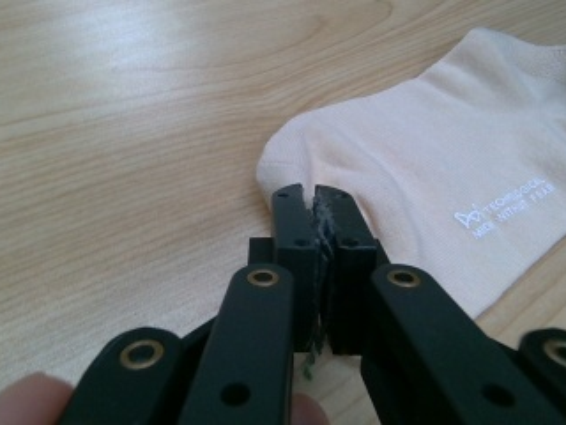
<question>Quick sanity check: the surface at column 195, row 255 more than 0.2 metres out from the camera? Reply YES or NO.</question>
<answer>NO</answer>
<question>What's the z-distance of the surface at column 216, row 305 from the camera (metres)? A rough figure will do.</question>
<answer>0.10 metres</answer>
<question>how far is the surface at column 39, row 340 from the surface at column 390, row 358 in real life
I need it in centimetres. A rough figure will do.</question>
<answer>8 centimetres</answer>
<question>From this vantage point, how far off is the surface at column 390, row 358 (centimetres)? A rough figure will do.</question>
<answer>7 centimetres</answer>
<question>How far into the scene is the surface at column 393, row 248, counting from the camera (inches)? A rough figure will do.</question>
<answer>4 inches</answer>
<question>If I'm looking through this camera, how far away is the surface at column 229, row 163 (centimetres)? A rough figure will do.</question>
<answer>13 centimetres</answer>
